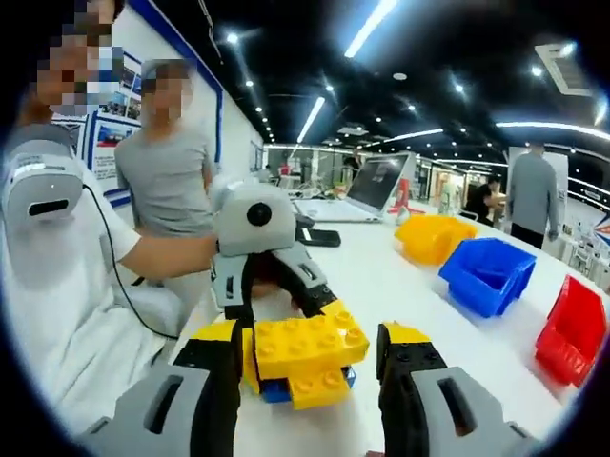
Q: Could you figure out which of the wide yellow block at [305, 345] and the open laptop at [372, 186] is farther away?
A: The open laptop.
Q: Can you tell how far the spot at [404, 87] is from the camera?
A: 256 centimeters.
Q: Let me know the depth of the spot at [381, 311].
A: 21 centimeters.
